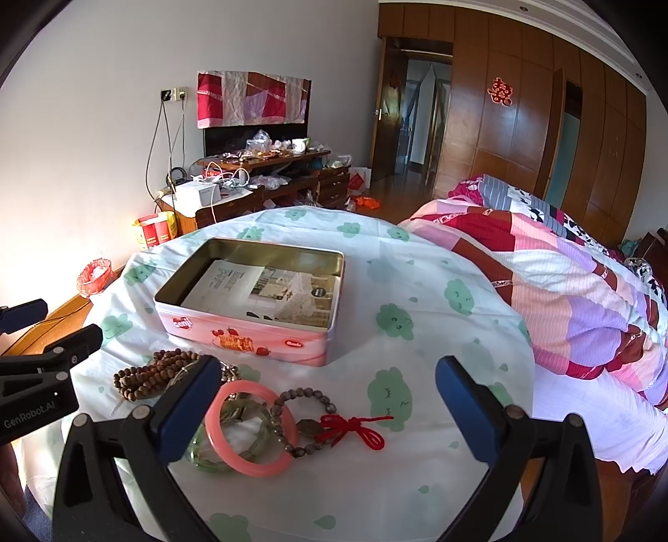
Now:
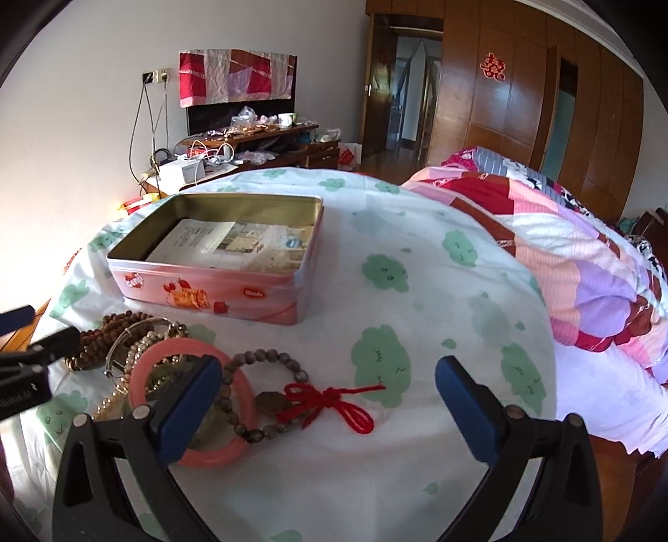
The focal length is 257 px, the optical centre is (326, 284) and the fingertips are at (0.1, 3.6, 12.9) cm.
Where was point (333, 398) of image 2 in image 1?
[355, 425]
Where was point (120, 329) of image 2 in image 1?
[174, 366]
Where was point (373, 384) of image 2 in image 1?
[384, 415]
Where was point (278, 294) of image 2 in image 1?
[314, 345]
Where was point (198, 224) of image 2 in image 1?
[230, 267]
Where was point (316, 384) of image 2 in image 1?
[343, 414]
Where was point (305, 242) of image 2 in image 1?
[328, 292]
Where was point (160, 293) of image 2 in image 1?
[207, 336]
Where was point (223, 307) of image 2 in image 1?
[265, 351]
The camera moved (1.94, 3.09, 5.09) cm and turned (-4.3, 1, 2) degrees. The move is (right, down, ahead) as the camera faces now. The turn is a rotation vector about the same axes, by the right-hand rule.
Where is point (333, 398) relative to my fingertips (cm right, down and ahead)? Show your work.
Same point in image 1: (355, 425)
Lens distortion: too large to triangulate
Depth by eye ≈ 13.7 cm
Right of the camera ≈ 0.4 cm
Down from the camera ≈ 6.6 cm
Offset = (right, down, depth) - fingertips = (0.4, 6.6, 13.7) - (0.1, 3.6, 12.9) = (0.3, 3.0, 0.8) cm
Between the fingers? no
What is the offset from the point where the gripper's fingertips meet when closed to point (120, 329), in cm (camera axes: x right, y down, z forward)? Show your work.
Same point in image 1: (174, 366)
Lens distortion: too large to triangulate
Depth by eye ≈ 15.0 cm
Right of the camera ≈ -16.1 cm
Down from the camera ≈ 3.5 cm
Offset = (right, down, depth) - fingertips = (-16.1, 3.5, 15.0) - (0.1, 3.6, 12.9) = (-16.2, -0.1, 2.1) cm
Between the fingers? no
